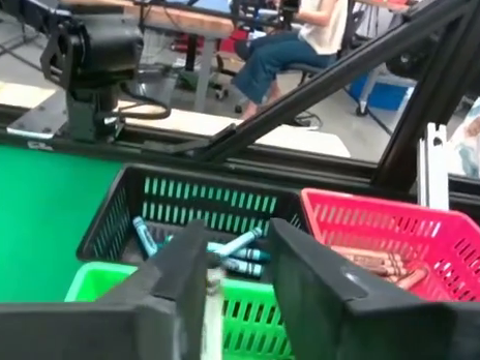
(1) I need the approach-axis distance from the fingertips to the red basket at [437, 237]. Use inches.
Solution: 6.6 in.
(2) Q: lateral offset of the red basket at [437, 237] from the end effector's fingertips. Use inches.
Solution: Right 7.8 in.
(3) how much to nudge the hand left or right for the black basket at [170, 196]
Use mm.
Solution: Left 42 mm.
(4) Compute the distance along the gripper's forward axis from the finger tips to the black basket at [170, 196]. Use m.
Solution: 0.169 m.
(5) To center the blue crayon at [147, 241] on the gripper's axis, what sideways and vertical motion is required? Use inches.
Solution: Left 2.3 in; down 3.4 in.
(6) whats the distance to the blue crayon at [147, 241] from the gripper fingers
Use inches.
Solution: 6.9 in.
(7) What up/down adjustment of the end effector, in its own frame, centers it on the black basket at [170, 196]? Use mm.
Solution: Down 58 mm.
